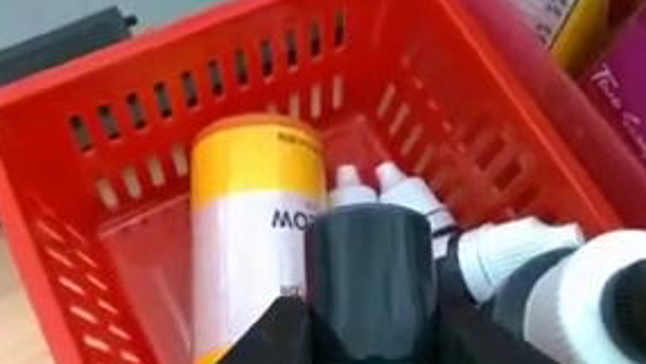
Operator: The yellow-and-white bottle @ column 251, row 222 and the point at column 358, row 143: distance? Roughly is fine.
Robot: 6 cm
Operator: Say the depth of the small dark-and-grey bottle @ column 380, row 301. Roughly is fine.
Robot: 10 cm
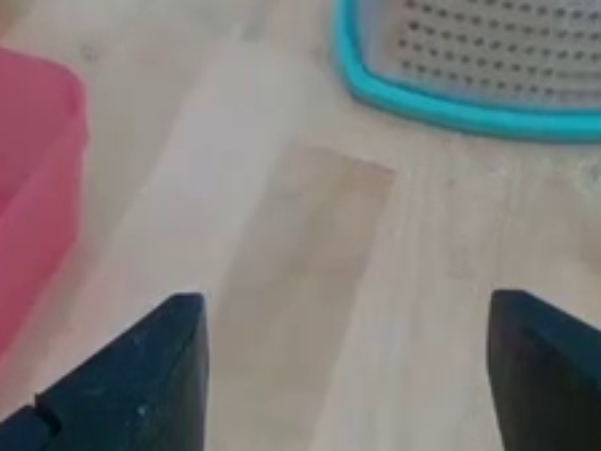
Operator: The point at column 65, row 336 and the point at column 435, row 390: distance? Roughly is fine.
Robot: 13 cm
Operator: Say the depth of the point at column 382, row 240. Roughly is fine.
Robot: 34 cm
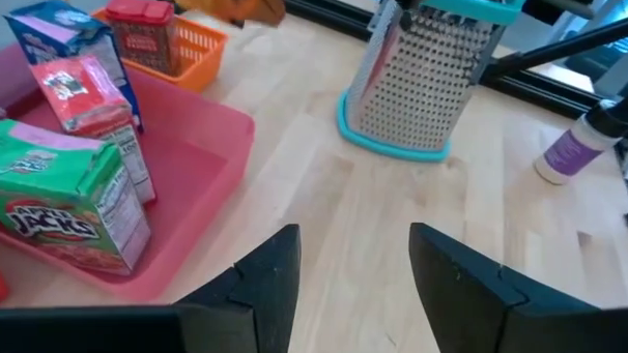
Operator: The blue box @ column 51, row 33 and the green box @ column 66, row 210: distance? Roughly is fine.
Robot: 15 cm
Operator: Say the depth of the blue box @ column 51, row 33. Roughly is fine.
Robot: 26 cm
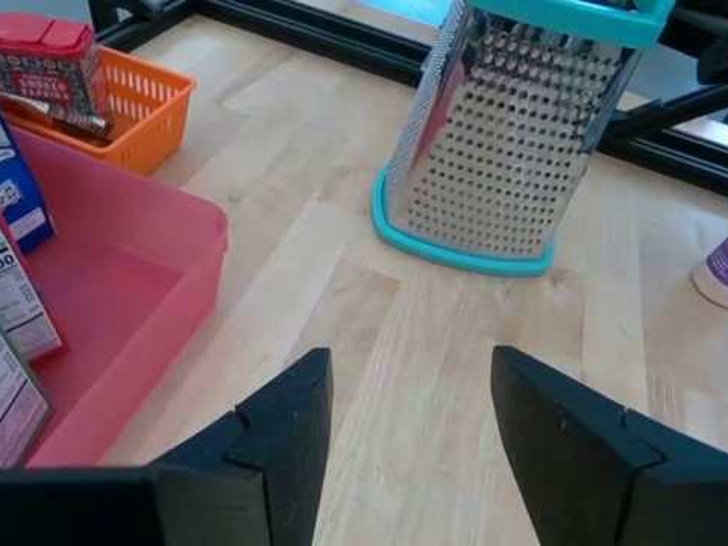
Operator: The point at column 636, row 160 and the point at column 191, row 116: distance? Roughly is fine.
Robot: 46 cm
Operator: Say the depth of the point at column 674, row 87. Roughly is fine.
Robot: 79 cm
